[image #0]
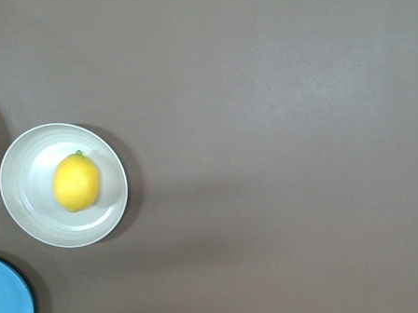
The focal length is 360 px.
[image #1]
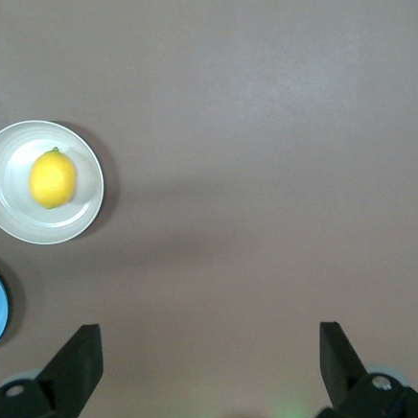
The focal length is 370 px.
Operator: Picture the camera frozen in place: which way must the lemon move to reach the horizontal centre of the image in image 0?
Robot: right
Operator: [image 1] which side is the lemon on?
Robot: left
